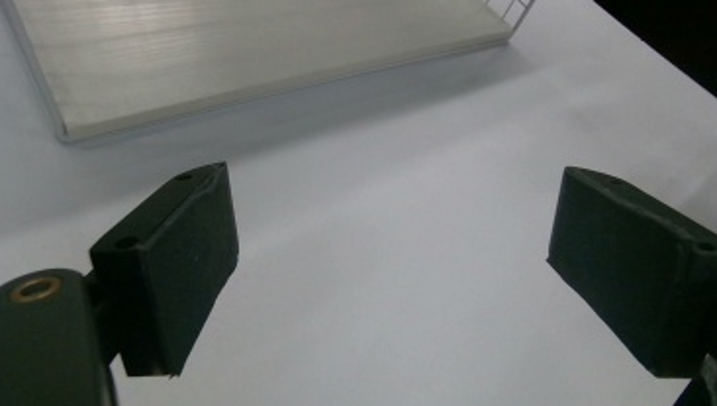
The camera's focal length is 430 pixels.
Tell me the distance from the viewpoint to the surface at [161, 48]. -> 27.4 cm
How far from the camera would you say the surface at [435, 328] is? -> 23.2 cm
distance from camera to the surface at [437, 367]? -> 21.9 cm
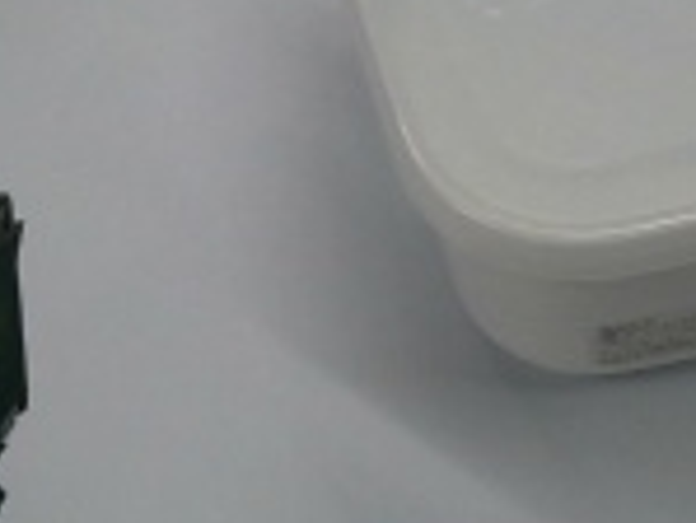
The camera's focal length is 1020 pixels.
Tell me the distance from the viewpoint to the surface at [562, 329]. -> 17.3 cm
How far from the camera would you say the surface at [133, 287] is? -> 23.5 cm
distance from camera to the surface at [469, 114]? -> 15.7 cm
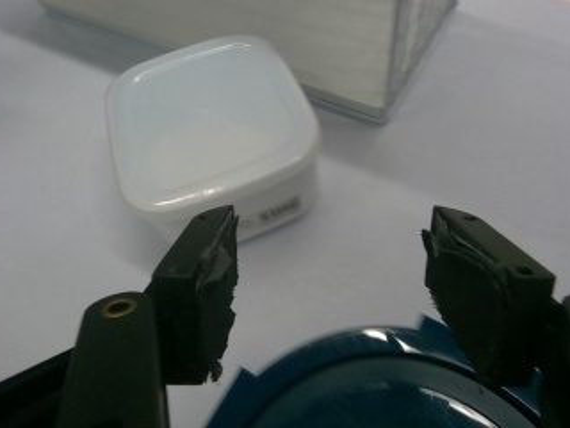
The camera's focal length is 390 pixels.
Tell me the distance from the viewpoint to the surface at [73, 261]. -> 26.5 cm
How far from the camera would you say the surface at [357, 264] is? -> 23.7 cm
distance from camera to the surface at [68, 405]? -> 5.1 cm
